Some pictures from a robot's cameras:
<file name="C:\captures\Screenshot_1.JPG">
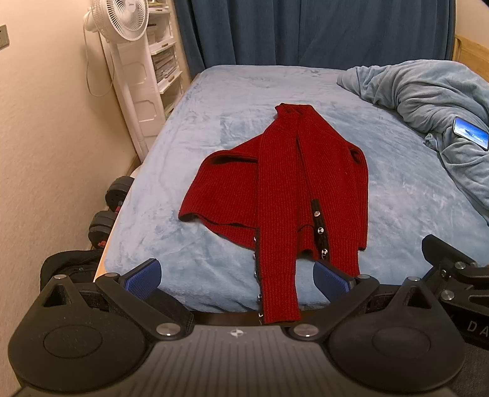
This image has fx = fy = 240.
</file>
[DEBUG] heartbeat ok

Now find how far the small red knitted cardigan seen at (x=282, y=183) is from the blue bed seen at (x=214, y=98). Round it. The actual distance between the blue bed seen at (x=214, y=98) and the small red knitted cardigan seen at (x=282, y=183) is close to 67 centimetres.
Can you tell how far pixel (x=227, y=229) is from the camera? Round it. Pixel (x=227, y=229) lies at roughly 46 centimetres from the camera.
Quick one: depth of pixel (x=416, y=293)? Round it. Seen from the camera, pixel (x=416, y=293) lies at a depth of 7 centimetres.
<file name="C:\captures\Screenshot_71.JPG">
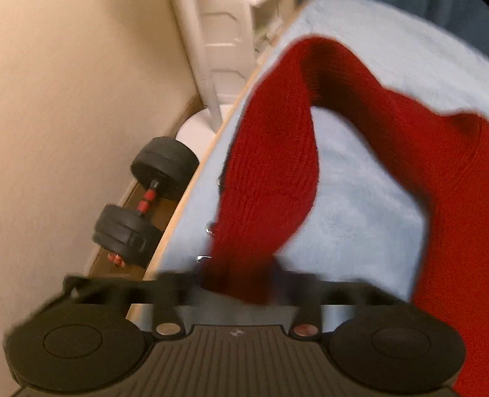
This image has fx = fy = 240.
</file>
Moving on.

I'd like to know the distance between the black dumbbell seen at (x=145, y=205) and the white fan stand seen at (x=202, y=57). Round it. The black dumbbell seen at (x=145, y=205) and the white fan stand seen at (x=202, y=57) sit about 45 centimetres from each other.
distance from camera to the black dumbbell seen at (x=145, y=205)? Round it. The camera is separated from the black dumbbell seen at (x=145, y=205) by 65 centimetres.
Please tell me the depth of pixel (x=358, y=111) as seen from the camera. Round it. In this image, the depth of pixel (x=358, y=111) is roughly 23 centimetres.
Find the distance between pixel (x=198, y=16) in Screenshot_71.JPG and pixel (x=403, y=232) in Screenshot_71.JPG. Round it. The estimated distance from pixel (x=403, y=232) in Screenshot_71.JPG to pixel (x=198, y=16) in Screenshot_71.JPG is 60 centimetres.
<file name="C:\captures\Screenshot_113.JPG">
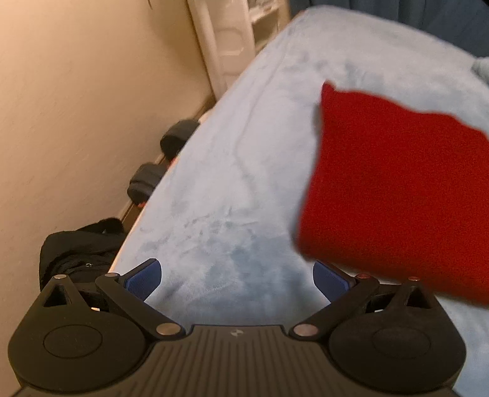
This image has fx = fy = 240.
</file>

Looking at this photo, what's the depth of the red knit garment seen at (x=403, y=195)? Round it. The red knit garment seen at (x=403, y=195) sits 20 centimetres from the camera.
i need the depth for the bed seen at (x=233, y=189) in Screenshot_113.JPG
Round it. Seen from the camera, the bed seen at (x=233, y=189) in Screenshot_113.JPG lies at a depth of 27 centimetres.
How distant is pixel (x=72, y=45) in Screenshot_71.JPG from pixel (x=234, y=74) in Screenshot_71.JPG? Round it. In the real scene, pixel (x=234, y=74) in Screenshot_71.JPG and pixel (x=72, y=45) in Screenshot_71.JPG are separated by 56 centimetres, point to point.
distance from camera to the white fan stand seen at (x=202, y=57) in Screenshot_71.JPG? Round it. The camera sees the white fan stand seen at (x=202, y=57) in Screenshot_71.JPG at a depth of 54 centimetres.
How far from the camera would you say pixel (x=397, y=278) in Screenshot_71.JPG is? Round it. Measured from the camera, pixel (x=397, y=278) in Screenshot_71.JPG is 16 centimetres away.
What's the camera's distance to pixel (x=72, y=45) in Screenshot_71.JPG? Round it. Pixel (x=72, y=45) in Screenshot_71.JPG lies at roughly 32 centimetres from the camera.
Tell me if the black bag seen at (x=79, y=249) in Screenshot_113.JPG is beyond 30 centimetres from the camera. Yes
